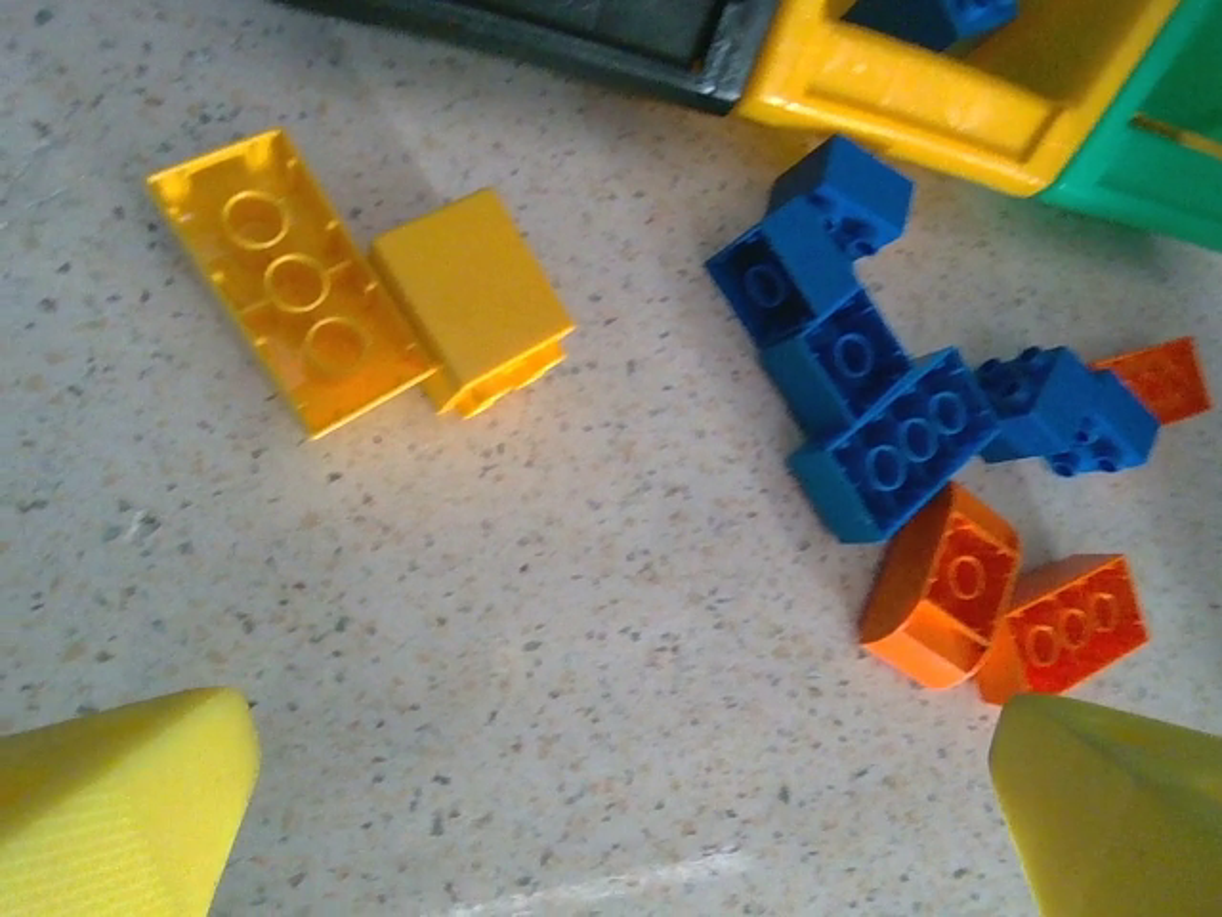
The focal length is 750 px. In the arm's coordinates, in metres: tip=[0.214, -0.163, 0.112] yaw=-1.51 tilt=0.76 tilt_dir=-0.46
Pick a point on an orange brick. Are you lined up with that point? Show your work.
Orange brick: pixel (944, 587)
Going straight down, the gripper lands at: (449, 657)
Gap right in the picture ≈ 0.144 m
Gap up in the picture ≈ 0.016 m
Picture right, in the arm's axes = (cos(yaw), sin(yaw)) = (cos(-1.51), sin(-1.51)) = (0.061, -0.998)
Picture up, in the arm's axes = (-sin(yaw), cos(yaw)) = (0.998, 0.061)
Move = gap right × picture right + gap up × picture up = 0.144 × (0.061, -0.998) + 0.016 × (0.998, 0.061) = (0.025, -0.143) m
New position = tip + move = (0.214, -0.163) + (0.025, -0.143) = (0.239, -0.306) m
Distance to move = √(0.025² + (-0.143)²) = 0.145 m
Lined up (within 0.02 m)? 0.145 ≥ 0.02, so no
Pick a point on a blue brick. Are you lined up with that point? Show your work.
Blue brick: pixel (867, 478)
Going straight down, the gripper lands at: (449, 657)
Gap right in the picture ≈ 0.114 m
Gap up in the picture ≈ 0.048 m
Picture right, in the arm's axes = (cos(yaw), sin(yaw)) = (cos(-1.51), sin(-1.51)) = (0.061, -0.998)
Picture up, in the arm's axes = (-sin(yaw), cos(yaw)) = (0.998, 0.061)
Move = gap right × picture right + gap up × picture up = 0.114 × (0.061, -0.998) + 0.048 × (0.998, 0.061) = (0.055, -0.111) m
New position = tip + move = (0.214, -0.163) + (0.055, -0.111) = (0.269, -0.274) m
Distance to move = √(0.055² + (-0.111)²) = 0.124 m
Lined up (within 0.02 m)? 0.124 ≥ 0.02, so no
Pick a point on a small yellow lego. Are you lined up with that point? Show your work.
Small yellow lego: pixel (468, 281)
Going straight down, the gripper lands at: (449, 657)
Gap right in the picture ≈ -0.006 m, after correcting for the viewing angle (in raw pixels, the point is right of the landing spot)
Gap up in the picture ≈ 0.085 m
Picture right, in the arm's axes = (cos(yaw), sin(yaw)) = (cos(-1.51), sin(-1.51)) = (0.061, -0.998)
Picture up, in the arm's axes = (-sin(yaw), cos(yaw)) = (0.998, 0.061)
Move = gap right × picture right + gap up × picture up = -0.006 × (0.061, -0.998) + 0.085 × (0.998, 0.061) = (0.084, 0.011) m
New position = tip + move = (0.214, -0.163) + (0.084, 0.011) = (0.298, -0.152) m
Distance to move = √(0.084² + 0.011²) = 0.085 m
Lined up (within 0.02 m)? 0.085 ≥ 0.02, so no
